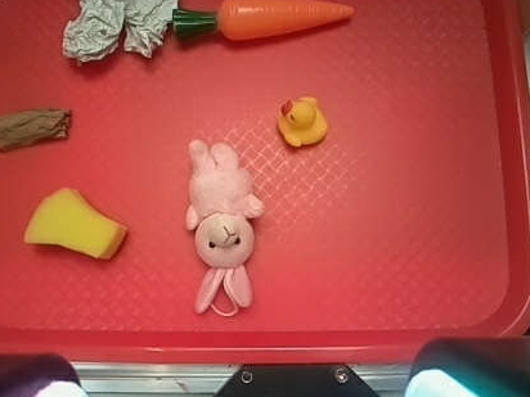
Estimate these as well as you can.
For the yellow sponge, the width is 34 mm.
At full length, the yellow sponge measures close to 59 mm.
The direct distance between the red tray at pixel [435, 274] and the yellow duck at pixel [301, 122] works out to 136 mm.
distance from the toy carrot at pixel [266, 17] to the yellow sponge at pixel [75, 225] is roughly 189 mm
